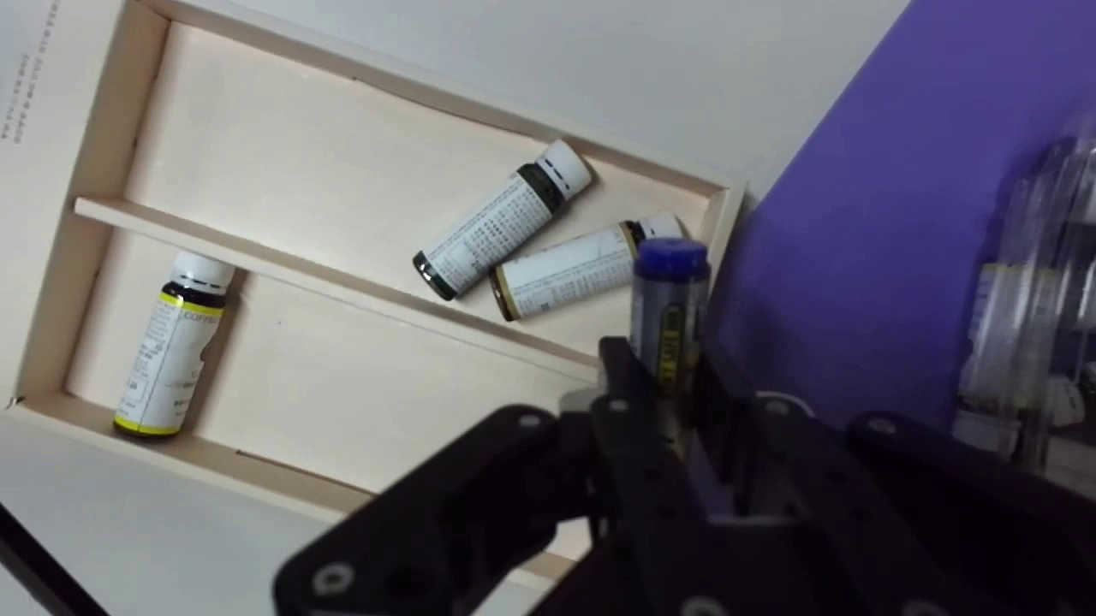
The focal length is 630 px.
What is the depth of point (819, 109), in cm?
26.8
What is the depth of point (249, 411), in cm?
27.4
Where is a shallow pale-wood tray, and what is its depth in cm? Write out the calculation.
Pixel: (237, 142)
Endpoints: (260, 495), (406, 67)
Span in pixels = sqrt((406 - 260)**2 + (495 - 67)**2) = 452 px
Physical span ~ 18.2 cm
Depth = focal length * physical span / span in pixels = 630 * 18.2 / 452 = 25.4 cm
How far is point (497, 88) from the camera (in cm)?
26.8
